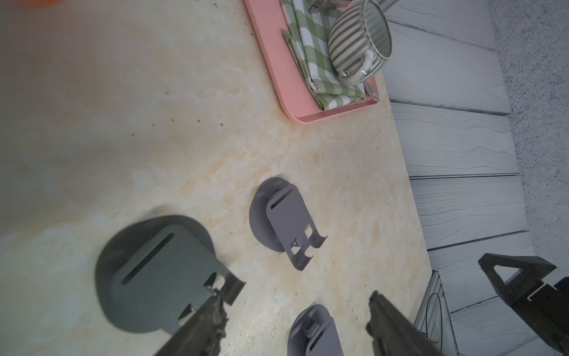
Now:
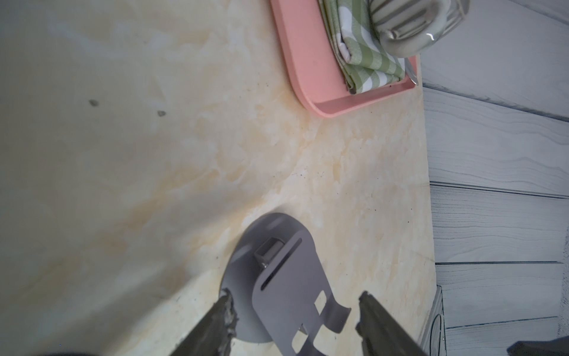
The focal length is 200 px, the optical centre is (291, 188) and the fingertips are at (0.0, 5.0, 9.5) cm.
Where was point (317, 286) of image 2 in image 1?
[305, 221]
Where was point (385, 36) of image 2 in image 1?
[341, 74]
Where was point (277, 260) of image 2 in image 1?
[278, 196]
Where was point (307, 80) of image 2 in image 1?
[291, 104]
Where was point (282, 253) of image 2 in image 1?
[280, 193]
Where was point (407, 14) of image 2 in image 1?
[350, 61]
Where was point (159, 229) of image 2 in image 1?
[222, 175]
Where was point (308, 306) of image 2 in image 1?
[300, 231]
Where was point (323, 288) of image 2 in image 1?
[309, 223]
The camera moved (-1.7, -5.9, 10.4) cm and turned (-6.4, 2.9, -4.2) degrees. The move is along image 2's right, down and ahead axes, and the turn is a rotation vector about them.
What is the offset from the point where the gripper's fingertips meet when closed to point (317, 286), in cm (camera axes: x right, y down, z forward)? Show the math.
In image 1: (305, 221)
Lens distortion: small
With the camera's turn undone = (305, 221) rotated by (6.4, -2.9, 4.2) degrees = (293, 199)
Shift in y = 199 − 286 = -87 px
Pixels from centre = 199 − 188 = 11 px
Depth = (focal length × move down − pixels from centre × move ahead) / shift = (200 × (-5.9) − 11 × 10.4) / (-87) = (-1180 − 114.4) / (-87) = -1294.4 / (-87) = 14.9 cm
Right of the camera ≈ 1.9 cm
Down from the camera ≈ 6.8 cm
Offset = (right, down, depth) − fingertips = (1.9, 6.8, 14.9) − (0.0, 5.0, 9.5) = (1.9, 1.8, 5.4) cm
If I closed now, would that point be between the fingertips? no
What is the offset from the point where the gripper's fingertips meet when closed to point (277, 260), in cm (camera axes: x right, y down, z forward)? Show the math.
In image 1: (278, 196)
Lens distortion: small
With the camera's turn undone = (278, 196) rotated by (6.4, -2.9, 4.2) degrees = (268, 172)
Shift in y = 172 − 260 = -88 px
Pixels from centre = 172 − 188 = -16 px
Depth = (focal length × move down − pixels from centre × move ahead) / shift = (200 × (-5.9) − (-16) × 10.4) / (-88) = (-1180 − (-166.4)) / (-88) = -1013.6 / (-88) = 11.5 cm
Right of the camera ≈ -0.8 cm
Down from the camera ≈ 3.8 cm
Offset = (right, down, depth) − fingertips = (-0.8, 3.8, 11.5) − (0.0, 5.0, 9.5) = (-0.8, -1.2, 2.0) cm
If I closed now, would that point be between the fingertips? no
